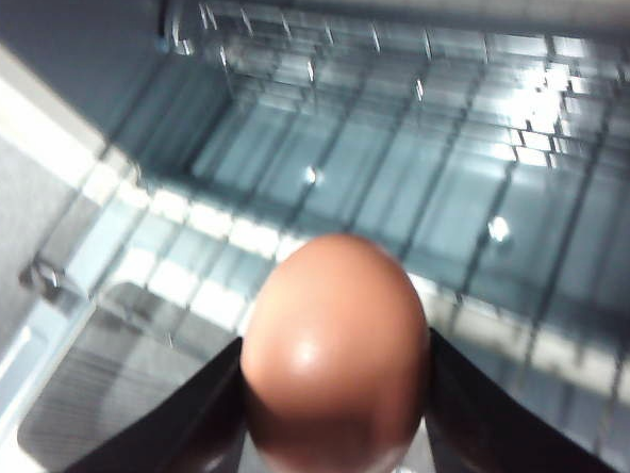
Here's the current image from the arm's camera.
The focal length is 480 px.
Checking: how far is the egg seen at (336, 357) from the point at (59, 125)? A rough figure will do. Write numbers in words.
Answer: One hundred ninety-five millimetres
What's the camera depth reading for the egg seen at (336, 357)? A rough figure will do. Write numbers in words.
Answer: Ninety millimetres
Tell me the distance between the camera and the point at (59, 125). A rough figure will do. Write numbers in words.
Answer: Two hundred twenty-five millimetres
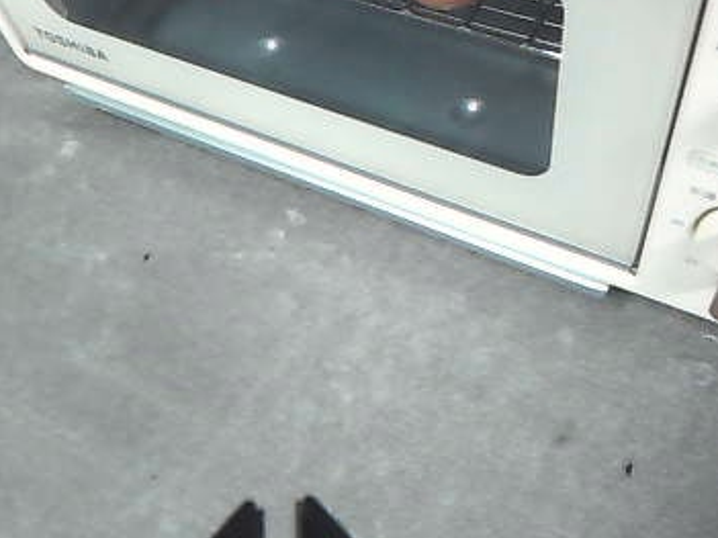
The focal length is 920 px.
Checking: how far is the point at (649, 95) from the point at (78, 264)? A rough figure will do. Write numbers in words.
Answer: Two hundred fifty-five millimetres
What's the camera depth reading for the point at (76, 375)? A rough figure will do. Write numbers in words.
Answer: Three hundred seventy-eight millimetres
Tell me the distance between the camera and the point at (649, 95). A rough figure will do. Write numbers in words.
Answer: Two hundred fifty-eight millimetres
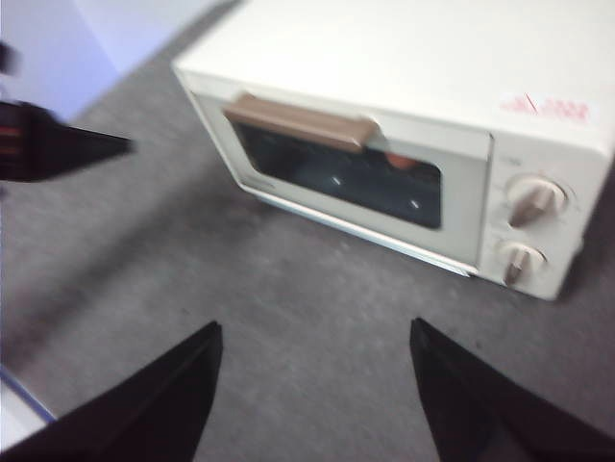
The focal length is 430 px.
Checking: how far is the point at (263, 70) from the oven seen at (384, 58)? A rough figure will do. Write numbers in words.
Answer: Ninety-eight millimetres
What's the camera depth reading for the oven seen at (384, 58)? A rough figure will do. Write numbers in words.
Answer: Three hundred twenty-three millimetres
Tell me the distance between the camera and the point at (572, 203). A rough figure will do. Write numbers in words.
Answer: Two hundred seventy-one millimetres
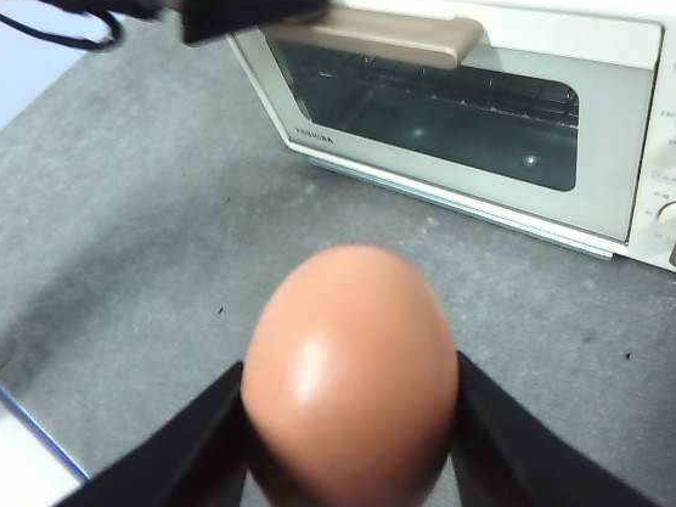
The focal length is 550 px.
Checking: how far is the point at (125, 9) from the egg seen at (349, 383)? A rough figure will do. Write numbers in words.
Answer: Two hundred sixty millimetres
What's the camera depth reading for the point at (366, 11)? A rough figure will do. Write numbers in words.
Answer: Two hundred ninety-nine millimetres
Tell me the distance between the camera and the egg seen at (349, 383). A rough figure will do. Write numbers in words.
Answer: Eighty-nine millimetres
